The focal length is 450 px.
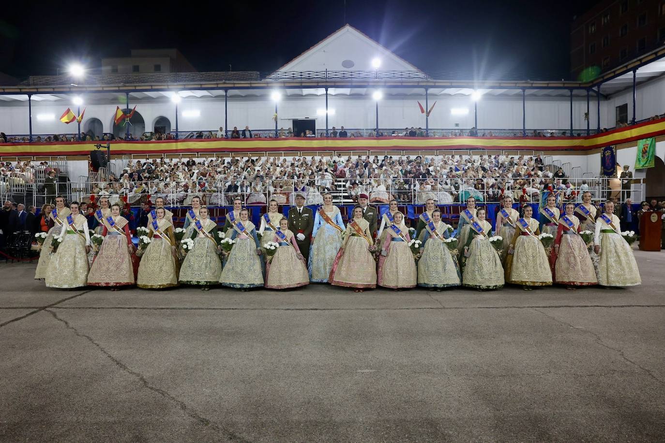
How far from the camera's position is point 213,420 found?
3301mm

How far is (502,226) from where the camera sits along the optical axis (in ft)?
33.1

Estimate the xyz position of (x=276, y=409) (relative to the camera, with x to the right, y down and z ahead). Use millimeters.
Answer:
(-435, 1466, 3463)

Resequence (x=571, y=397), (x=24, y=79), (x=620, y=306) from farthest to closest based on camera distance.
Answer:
1. (x=24, y=79)
2. (x=620, y=306)
3. (x=571, y=397)

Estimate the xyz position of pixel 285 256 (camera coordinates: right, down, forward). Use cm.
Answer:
(-91, 69, 873)

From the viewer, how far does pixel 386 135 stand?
2634cm

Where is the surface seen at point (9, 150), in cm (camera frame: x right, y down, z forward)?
(-1850, -409, 2555)

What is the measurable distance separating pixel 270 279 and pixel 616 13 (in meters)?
46.9

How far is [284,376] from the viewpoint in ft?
13.6

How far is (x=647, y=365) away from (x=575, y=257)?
4.63m

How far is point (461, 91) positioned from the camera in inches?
1089

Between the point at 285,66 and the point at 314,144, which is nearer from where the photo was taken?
the point at 314,144

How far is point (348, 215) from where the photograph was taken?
15.5 metres

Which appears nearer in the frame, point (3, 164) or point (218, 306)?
point (218, 306)

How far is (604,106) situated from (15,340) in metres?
33.4

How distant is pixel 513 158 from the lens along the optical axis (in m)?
23.9

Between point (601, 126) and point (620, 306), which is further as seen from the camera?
point (601, 126)

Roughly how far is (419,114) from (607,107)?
12.3 metres

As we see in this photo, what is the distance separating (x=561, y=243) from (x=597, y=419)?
6290 millimetres

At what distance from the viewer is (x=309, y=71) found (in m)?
27.8

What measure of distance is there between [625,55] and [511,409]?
4671 cm

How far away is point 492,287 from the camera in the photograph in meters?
8.45

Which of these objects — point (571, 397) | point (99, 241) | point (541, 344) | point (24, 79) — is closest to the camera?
point (571, 397)
